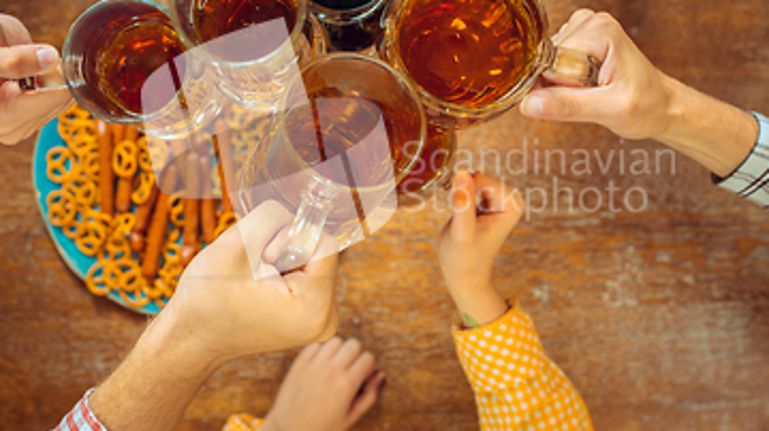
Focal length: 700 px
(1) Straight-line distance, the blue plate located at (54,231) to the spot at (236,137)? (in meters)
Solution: 0.170 m
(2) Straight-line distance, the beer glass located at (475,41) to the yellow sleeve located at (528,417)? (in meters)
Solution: 0.303 m
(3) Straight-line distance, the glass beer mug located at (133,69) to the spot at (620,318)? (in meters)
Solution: 0.473 m
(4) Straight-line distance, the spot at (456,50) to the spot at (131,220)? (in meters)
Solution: 0.321 m
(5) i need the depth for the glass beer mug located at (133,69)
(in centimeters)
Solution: 47.6 cm
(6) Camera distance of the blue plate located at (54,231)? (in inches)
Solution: 23.0 in
